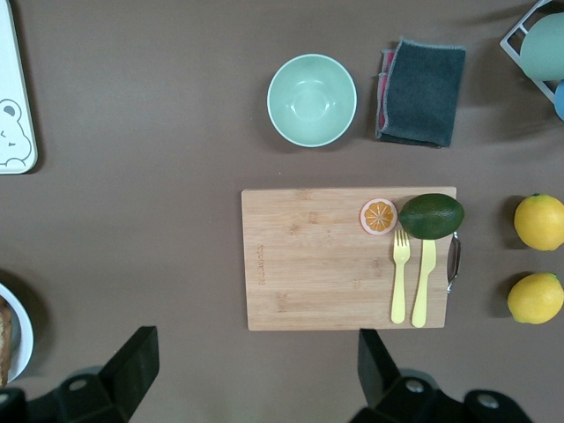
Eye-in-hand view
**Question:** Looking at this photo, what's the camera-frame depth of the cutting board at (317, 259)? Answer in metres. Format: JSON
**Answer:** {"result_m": 0.545}

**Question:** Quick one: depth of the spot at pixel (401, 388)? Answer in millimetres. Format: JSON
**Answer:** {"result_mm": 104}

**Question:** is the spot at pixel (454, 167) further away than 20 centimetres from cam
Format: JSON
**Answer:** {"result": true}

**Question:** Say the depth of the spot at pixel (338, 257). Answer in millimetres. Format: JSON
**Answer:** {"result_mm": 543}

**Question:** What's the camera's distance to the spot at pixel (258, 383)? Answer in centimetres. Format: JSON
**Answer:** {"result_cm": 60.7}

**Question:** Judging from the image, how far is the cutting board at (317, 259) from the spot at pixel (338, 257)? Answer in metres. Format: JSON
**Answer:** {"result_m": 0.034}

